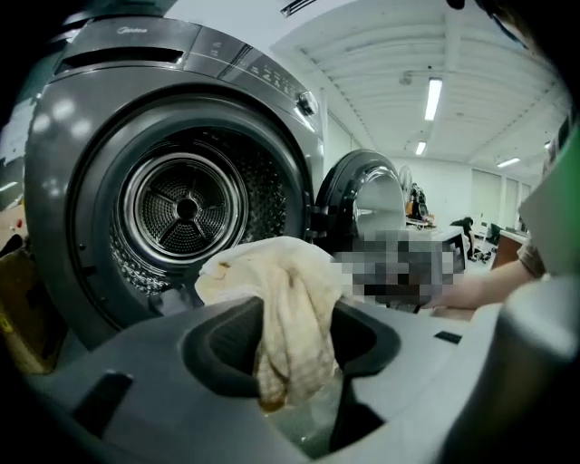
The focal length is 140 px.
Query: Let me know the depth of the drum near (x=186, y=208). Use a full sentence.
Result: The distance between the lens and the drum near (x=186, y=208) is 50.9 cm.
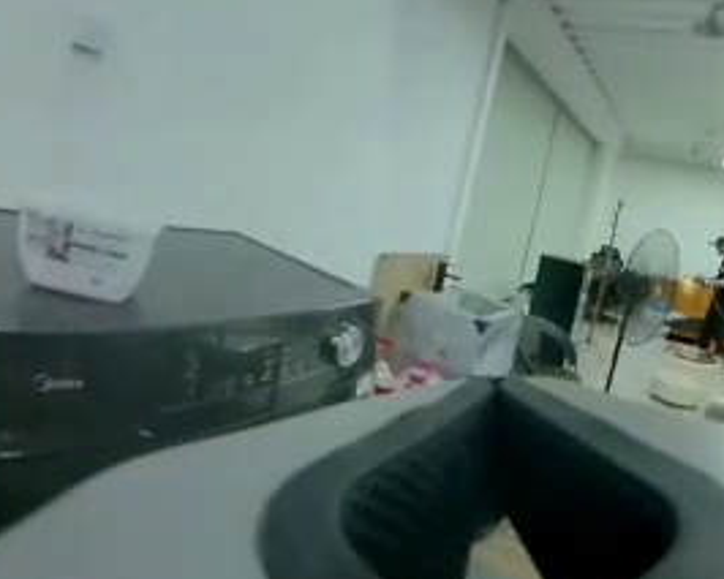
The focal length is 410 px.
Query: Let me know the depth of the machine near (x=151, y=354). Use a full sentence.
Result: The distance between the lens and the machine near (x=151, y=354) is 44.2 cm.
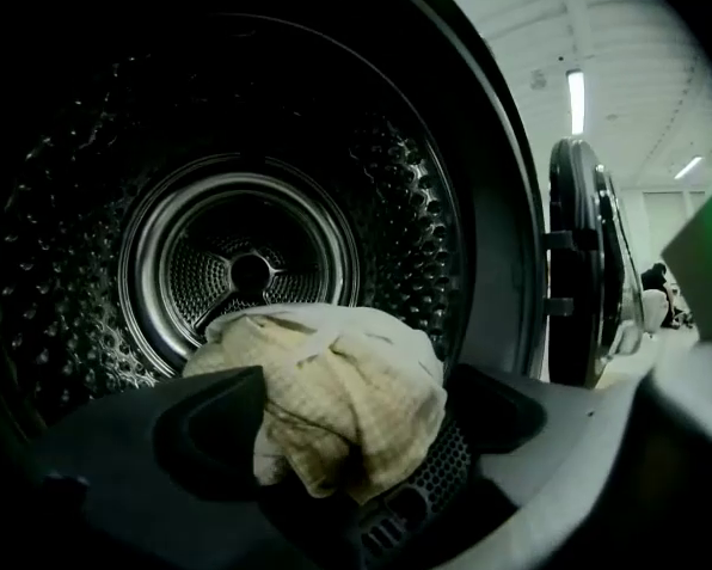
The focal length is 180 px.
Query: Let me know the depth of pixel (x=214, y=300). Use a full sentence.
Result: The distance between the lens and pixel (x=214, y=300) is 35.1 cm.
